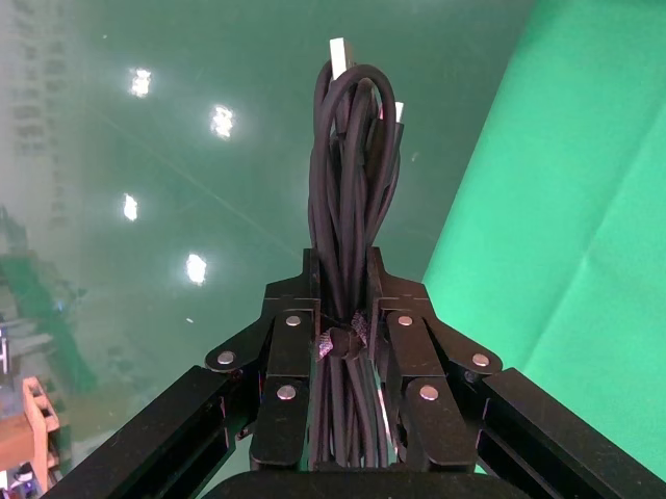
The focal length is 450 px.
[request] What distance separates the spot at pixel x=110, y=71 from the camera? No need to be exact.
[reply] 78 cm.
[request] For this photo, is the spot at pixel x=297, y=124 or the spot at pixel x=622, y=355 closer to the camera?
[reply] The spot at pixel x=622, y=355.
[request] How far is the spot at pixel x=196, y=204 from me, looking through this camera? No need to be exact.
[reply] 68 cm.
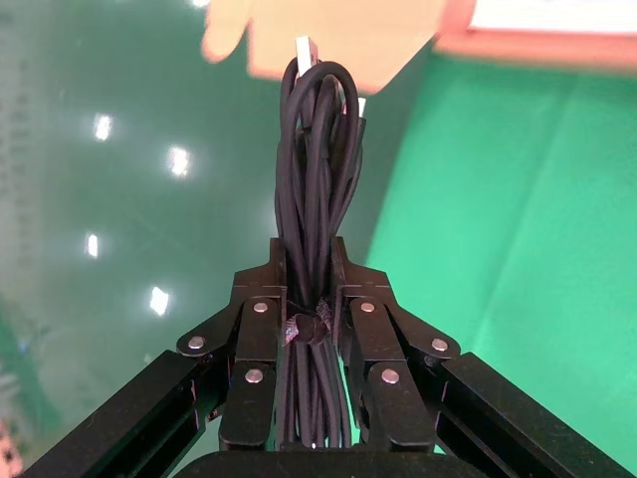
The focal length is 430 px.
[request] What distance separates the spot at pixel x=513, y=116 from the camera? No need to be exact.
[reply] 33 cm.
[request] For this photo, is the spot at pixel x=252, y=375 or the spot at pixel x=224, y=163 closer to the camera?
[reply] The spot at pixel x=252, y=375.
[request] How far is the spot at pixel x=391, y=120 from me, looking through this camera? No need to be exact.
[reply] 39 cm.
